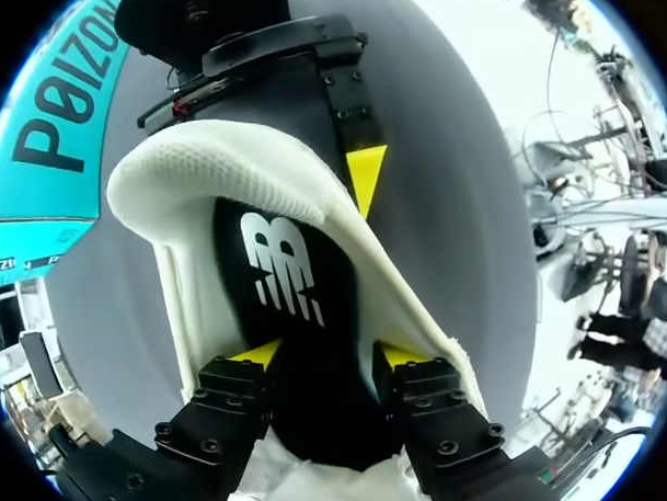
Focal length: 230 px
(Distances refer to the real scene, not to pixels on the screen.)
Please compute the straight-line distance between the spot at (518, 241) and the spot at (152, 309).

31.7 centimeters

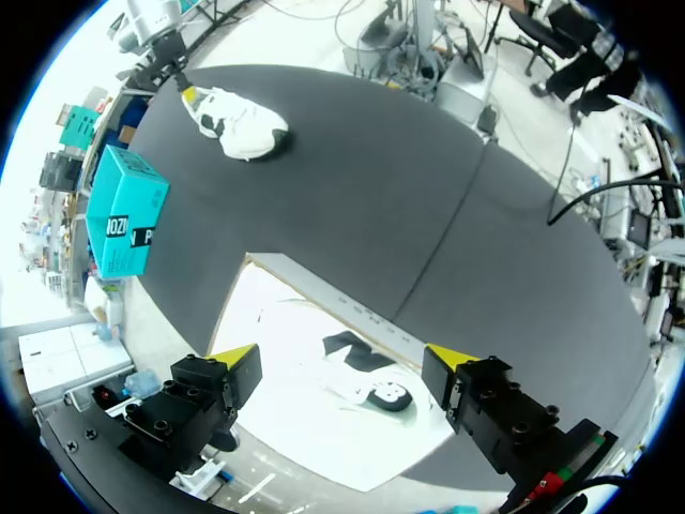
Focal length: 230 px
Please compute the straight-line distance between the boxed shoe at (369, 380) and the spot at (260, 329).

15.4 centimeters

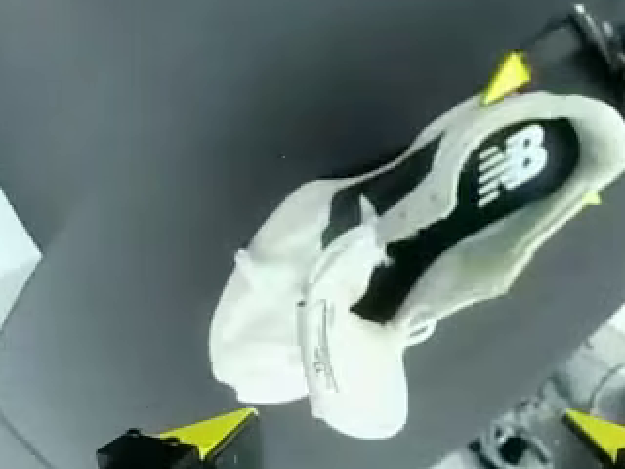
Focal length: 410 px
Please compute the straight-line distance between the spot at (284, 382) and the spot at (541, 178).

20.8 centimeters

